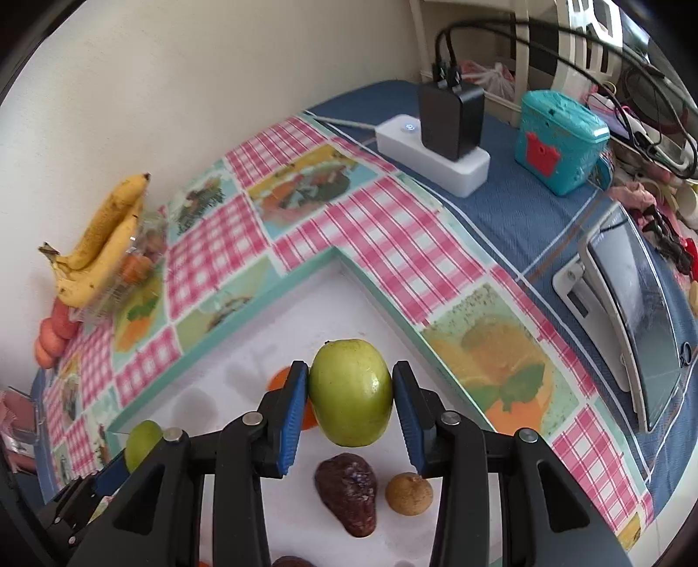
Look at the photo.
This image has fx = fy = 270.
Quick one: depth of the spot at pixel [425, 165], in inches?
8.4 inches or so.

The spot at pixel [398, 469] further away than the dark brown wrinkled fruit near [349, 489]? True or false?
true

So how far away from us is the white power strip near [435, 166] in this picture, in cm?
Roughly 20.4 centimeters from the viewpoint.

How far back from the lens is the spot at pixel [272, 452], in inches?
2.5 inches from the camera.

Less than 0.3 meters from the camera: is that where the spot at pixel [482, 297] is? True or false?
true

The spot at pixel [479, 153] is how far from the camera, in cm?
19.2 centimeters, roughly.

